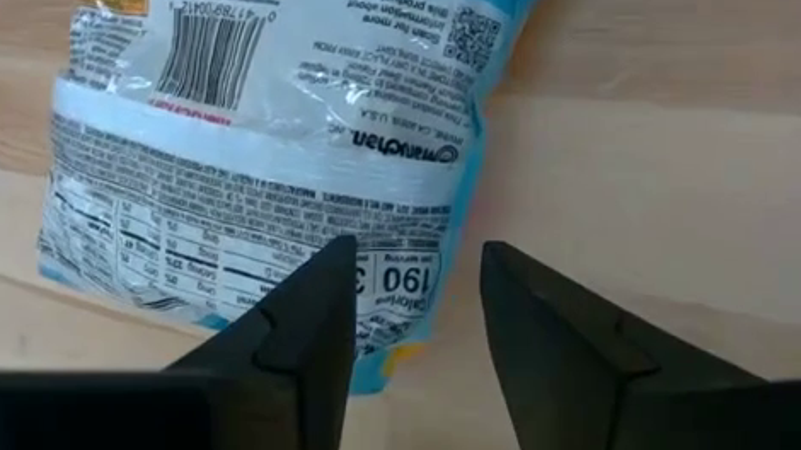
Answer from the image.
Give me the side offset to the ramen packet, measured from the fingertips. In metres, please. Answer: Left: 0.028m
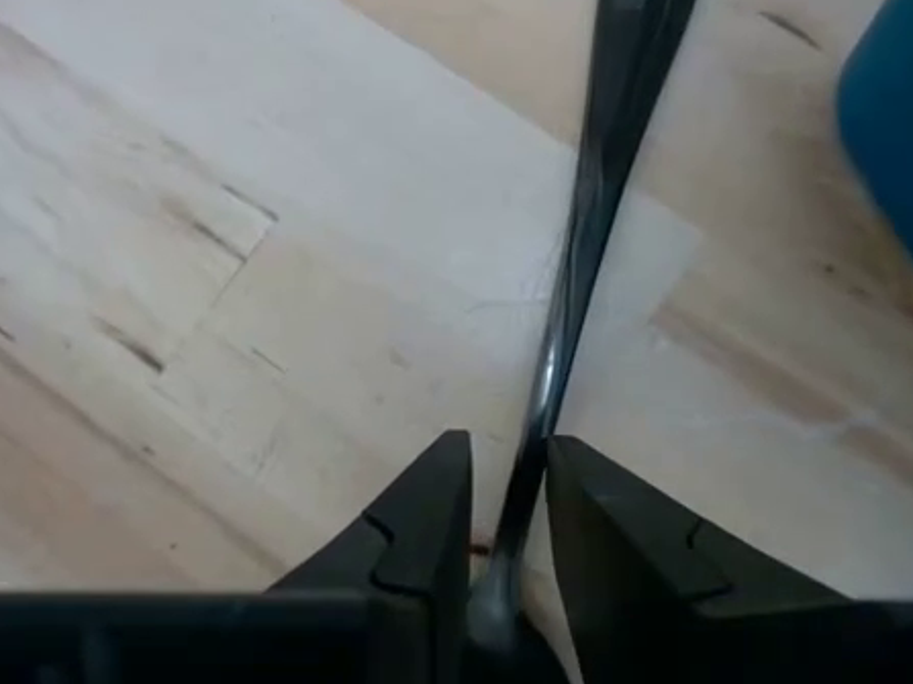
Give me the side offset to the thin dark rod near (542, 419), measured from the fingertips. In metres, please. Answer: Right: 0.007m
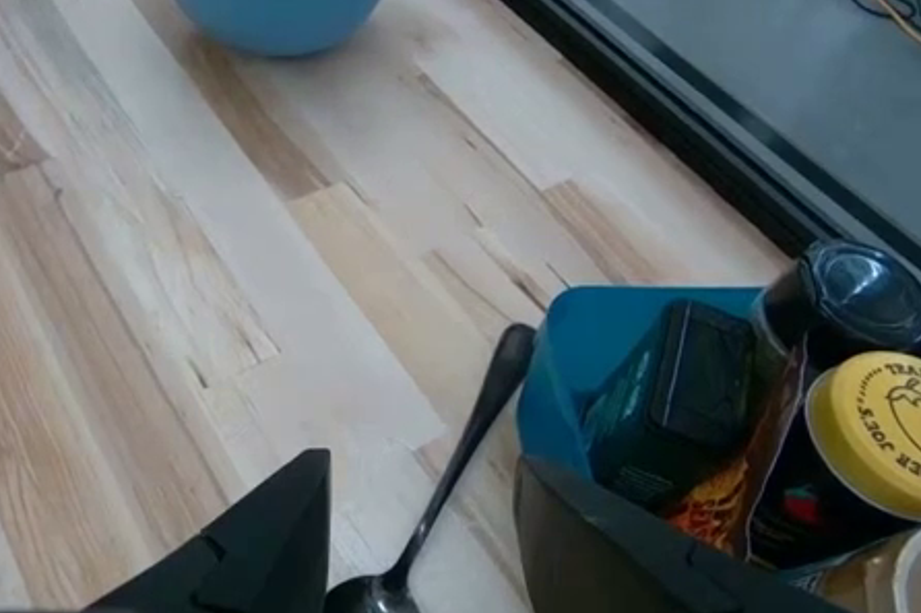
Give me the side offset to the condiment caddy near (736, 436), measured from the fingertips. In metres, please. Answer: Right: 0.107m
